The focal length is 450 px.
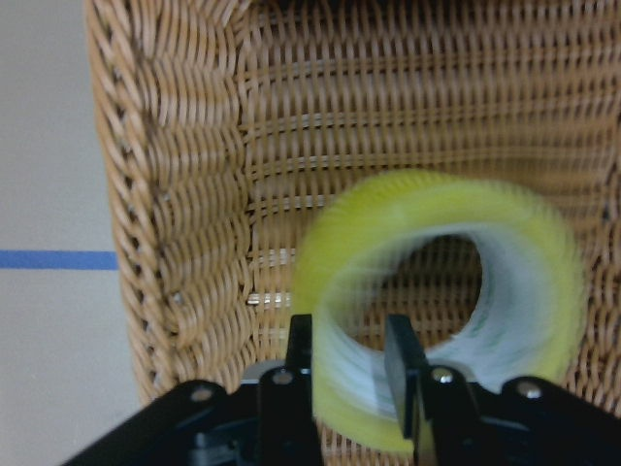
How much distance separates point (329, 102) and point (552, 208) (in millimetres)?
118

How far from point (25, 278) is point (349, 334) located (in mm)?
168

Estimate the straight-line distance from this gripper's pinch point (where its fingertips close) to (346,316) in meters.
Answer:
0.040

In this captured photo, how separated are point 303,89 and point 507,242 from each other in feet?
0.360

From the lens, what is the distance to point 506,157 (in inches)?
8.43

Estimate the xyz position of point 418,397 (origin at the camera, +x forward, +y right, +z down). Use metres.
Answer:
(0.112, 0.025, 0.041)

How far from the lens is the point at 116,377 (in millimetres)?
247

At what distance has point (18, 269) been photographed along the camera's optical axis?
9.08 inches

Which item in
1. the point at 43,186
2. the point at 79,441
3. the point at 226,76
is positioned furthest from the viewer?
the point at 79,441

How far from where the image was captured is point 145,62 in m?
0.157

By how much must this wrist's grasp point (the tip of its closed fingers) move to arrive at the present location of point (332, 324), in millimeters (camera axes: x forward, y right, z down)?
(15, -6, -3)

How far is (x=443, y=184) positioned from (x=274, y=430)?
9.6cm

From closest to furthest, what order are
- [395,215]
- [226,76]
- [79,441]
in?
[395,215] → [226,76] → [79,441]

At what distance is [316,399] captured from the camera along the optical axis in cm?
17.1

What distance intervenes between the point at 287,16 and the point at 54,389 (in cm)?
22.9

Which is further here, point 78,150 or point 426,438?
point 78,150

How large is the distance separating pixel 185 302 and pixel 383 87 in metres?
0.128

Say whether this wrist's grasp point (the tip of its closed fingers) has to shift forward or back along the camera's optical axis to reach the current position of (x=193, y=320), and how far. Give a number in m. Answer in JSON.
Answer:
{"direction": "forward", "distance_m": 0.027}

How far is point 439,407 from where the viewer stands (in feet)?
0.320

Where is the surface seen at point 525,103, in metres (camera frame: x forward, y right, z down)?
(0.209, 0.095, -0.059)

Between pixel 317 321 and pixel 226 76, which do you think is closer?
pixel 317 321

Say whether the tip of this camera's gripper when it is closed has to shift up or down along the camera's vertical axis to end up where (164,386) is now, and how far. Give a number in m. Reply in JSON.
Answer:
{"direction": "down", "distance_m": 0.022}

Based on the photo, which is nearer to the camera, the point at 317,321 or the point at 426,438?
the point at 426,438

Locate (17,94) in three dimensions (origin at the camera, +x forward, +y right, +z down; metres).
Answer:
(0.209, -0.139, -0.063)

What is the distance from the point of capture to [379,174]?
0.214 meters

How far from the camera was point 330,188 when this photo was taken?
0.711 feet

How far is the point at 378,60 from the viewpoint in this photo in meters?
0.204
